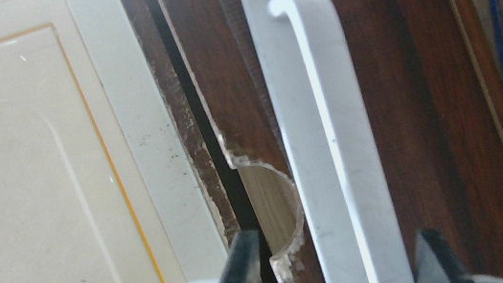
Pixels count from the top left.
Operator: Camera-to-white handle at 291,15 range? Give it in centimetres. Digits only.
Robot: 14.9
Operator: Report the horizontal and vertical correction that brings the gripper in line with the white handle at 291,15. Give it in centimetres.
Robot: left by 1.6; up by 7.8
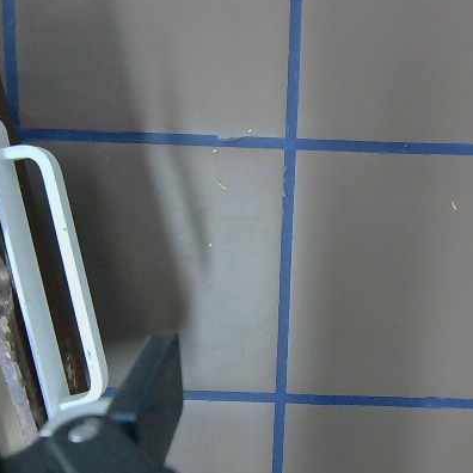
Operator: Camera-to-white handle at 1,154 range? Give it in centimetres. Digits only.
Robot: 35.4
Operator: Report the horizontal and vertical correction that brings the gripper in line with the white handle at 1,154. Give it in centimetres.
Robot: left by 20.9; up by 3.3
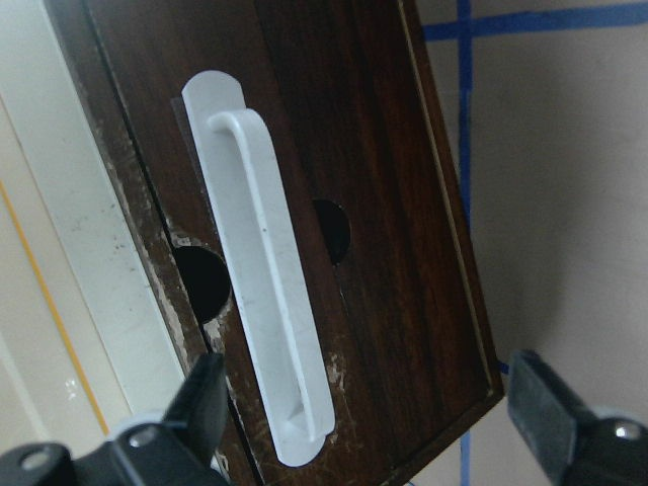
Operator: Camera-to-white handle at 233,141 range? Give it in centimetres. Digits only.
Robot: 22.2
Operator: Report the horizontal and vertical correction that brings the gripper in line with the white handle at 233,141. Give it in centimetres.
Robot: left by 6.0; up by 7.1
